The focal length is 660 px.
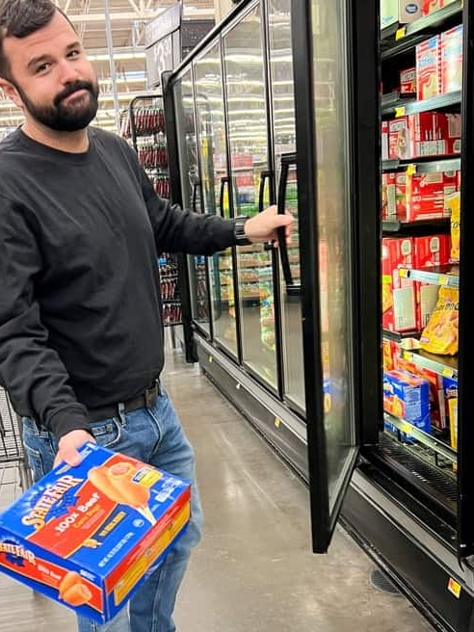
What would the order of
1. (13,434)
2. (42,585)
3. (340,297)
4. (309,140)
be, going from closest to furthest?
(42,585) < (309,140) < (340,297) < (13,434)

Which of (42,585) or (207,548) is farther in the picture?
(207,548)

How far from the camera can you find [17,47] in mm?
1546

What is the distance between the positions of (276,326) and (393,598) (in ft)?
5.86

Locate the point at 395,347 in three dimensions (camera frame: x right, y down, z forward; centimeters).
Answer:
(72, 15, 303)

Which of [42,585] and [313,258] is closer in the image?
[42,585]

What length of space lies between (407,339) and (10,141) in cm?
192

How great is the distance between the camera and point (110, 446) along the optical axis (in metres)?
1.71

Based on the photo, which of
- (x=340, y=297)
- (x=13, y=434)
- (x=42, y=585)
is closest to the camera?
(x=42, y=585)

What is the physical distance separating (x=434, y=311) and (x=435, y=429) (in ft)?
1.68

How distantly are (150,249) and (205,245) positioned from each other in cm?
35

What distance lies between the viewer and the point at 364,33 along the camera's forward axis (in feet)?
8.31

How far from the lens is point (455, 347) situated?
2690 mm

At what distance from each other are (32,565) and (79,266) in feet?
2.28

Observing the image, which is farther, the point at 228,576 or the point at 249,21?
the point at 249,21

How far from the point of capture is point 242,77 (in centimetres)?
445

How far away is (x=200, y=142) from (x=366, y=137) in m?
3.01

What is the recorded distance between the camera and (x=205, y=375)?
589 centimetres

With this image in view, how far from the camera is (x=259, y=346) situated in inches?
196

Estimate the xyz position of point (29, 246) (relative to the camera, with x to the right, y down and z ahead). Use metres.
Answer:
(-0.47, -0.16, 1.52)

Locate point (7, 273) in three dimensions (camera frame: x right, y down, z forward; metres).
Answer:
(-0.51, -0.09, 1.48)

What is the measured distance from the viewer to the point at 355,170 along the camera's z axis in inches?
102

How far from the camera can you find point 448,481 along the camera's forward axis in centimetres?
251
